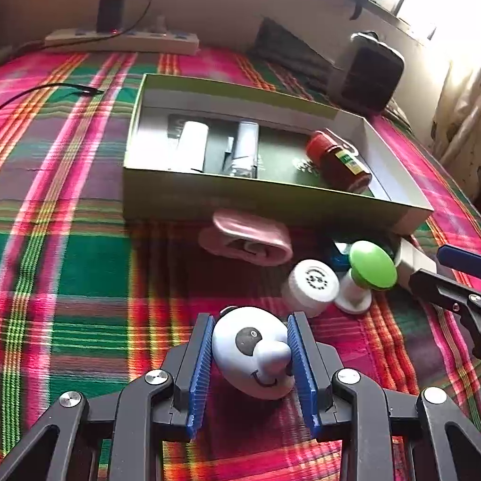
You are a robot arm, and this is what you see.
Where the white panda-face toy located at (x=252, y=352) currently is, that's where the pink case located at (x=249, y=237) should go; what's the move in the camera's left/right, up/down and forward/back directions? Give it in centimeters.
right: 0.1, down: 4.4 and back: 4.1
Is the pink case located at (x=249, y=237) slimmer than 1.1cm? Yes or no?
No
